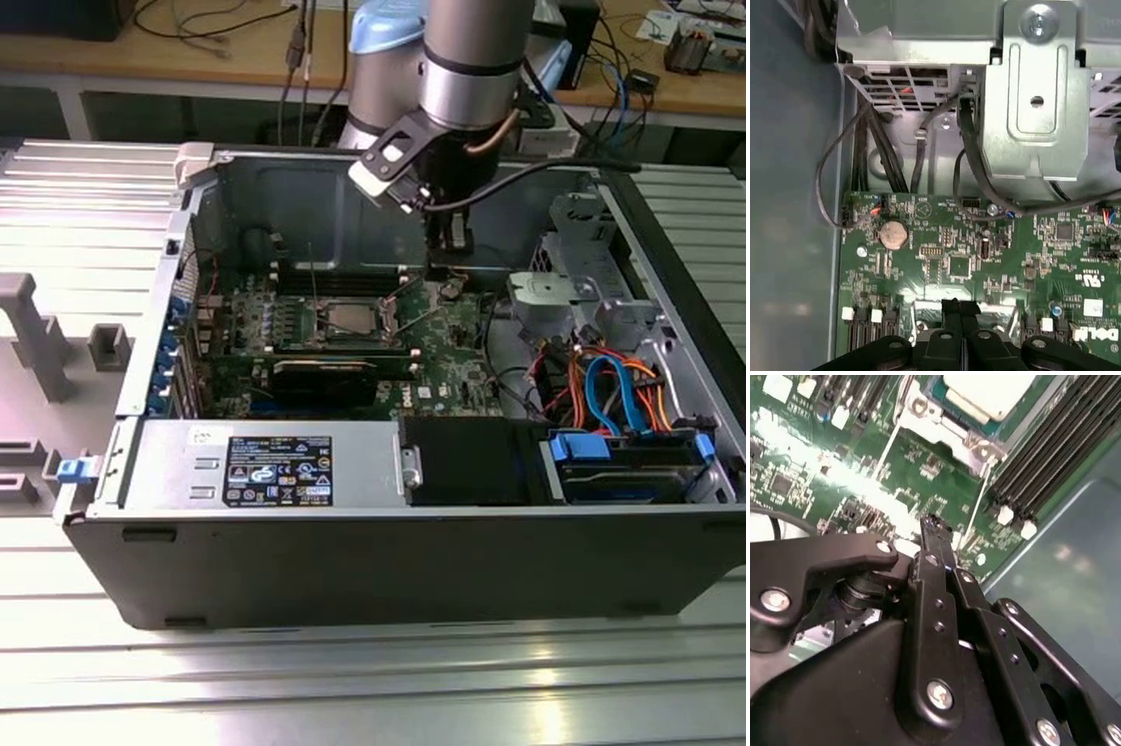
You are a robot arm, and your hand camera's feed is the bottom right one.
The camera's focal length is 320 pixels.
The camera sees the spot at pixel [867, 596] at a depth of 10.8 cm.
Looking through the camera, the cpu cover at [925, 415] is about 17.9 cm away.
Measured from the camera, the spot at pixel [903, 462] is 19.8 cm away.
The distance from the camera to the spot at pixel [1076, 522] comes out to 20.6 cm.
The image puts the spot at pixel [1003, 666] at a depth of 8.3 cm.
